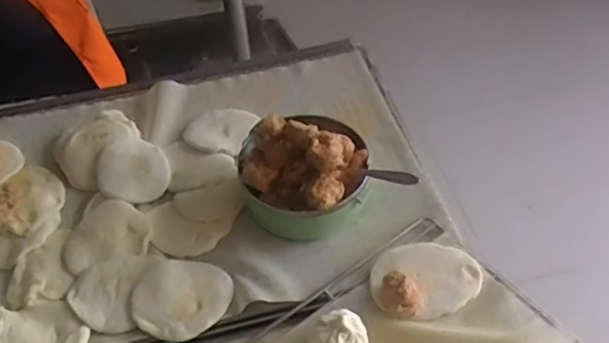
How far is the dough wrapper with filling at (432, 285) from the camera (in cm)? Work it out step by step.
Opposite edges: (369, 281), (482, 281)
Real size ≈ 11.5 cm
Apparent size = 482 - 369 = 113 px
Focal length ≈ 630 px
Depth = focal length * real size / apparent size = 630 * 11.5 / 113 = 64.1 cm
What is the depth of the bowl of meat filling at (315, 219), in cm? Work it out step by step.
Opposite edges: (243, 184), (369, 184)
Real size ≈ 13.8 cm
Apparent size = 369 - 243 = 126 px
Depth = focal length * real size / apparent size = 630 * 13.8 / 126 = 69.0 cm
